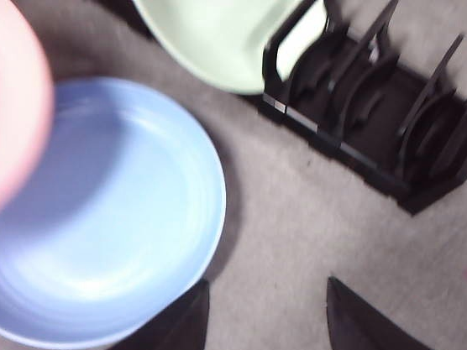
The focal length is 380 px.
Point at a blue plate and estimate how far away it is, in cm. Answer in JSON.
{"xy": [110, 232], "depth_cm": 28.9}
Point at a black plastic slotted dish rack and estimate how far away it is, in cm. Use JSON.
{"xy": [431, 130], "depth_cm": 33.4}
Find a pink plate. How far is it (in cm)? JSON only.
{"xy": [22, 77], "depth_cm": 25.8}
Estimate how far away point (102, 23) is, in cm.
35.3
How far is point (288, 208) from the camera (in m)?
0.314
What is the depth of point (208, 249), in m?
0.270
